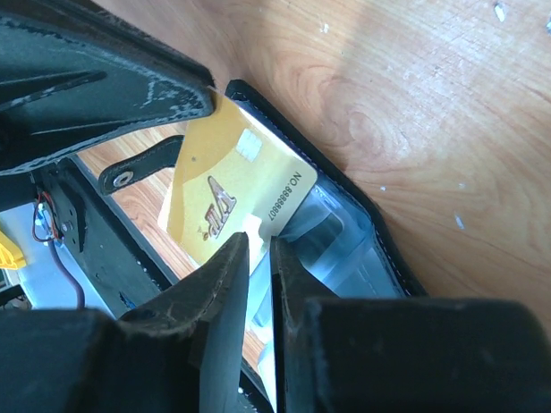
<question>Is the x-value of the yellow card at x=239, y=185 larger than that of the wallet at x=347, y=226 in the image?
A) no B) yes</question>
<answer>A)</answer>
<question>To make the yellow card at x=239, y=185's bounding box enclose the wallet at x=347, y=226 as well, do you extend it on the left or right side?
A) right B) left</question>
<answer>A)</answer>
